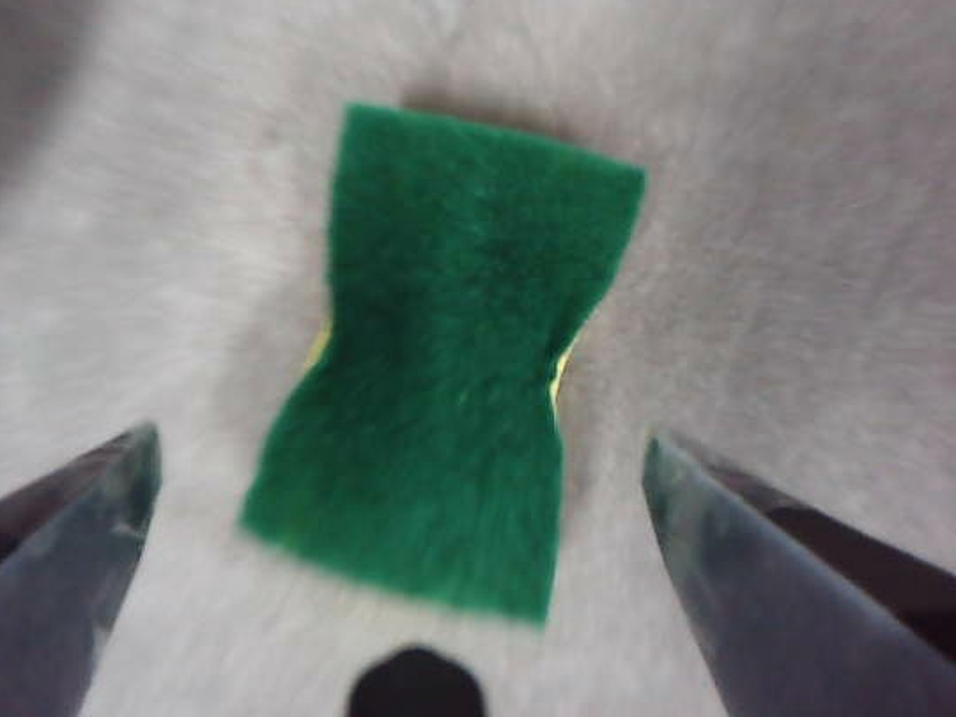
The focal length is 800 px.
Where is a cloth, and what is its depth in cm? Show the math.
Position in the image: (454, 356)
Edge pixels: (387, 591), (503, 129)
Size in the image = sqrt((503 - 387)^2 + (591 - 129)^2) = 476 px
True size: about 9.9 cm
Distance = focal length * true size / size in the image = 800 * 9.9 / 476 = 16.6 cm
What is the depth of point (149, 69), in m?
0.21
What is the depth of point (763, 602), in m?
0.10
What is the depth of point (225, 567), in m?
0.20
